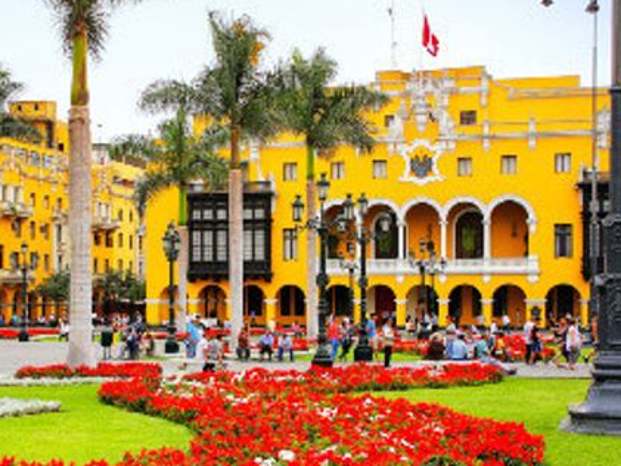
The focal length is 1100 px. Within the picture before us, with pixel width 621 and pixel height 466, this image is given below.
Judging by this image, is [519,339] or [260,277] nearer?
[519,339]

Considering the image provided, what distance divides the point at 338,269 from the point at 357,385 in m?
42.9

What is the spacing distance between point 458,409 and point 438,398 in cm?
202

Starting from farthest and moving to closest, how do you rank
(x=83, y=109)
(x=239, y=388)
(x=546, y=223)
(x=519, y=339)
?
(x=546, y=223)
(x=519, y=339)
(x=83, y=109)
(x=239, y=388)

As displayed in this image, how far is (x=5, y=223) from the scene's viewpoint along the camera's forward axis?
71744 mm

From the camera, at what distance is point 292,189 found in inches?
2483

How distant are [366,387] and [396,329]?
3259 cm

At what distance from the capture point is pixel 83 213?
23.3m

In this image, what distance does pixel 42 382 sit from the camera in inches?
884

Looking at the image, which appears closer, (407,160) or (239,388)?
(239,388)

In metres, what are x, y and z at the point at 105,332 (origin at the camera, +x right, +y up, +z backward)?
(-7.05, -3.42, -37.26)

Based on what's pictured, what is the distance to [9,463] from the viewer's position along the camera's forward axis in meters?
10.1

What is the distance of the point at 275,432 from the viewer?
13.2 meters

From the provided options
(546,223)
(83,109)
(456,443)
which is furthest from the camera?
(546,223)

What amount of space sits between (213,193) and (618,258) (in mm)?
49630

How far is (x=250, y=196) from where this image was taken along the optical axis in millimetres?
63102

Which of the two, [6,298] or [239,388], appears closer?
[239,388]

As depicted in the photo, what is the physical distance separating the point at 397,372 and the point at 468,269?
36369 millimetres

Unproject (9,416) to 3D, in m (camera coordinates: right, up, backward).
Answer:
(-4.72, -2.88, -16.81)

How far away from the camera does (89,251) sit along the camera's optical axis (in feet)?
77.3

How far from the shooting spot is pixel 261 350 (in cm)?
3311

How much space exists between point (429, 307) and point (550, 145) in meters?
11.1

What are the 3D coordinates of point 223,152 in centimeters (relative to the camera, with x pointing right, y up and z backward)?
(-496, 457, -6241)
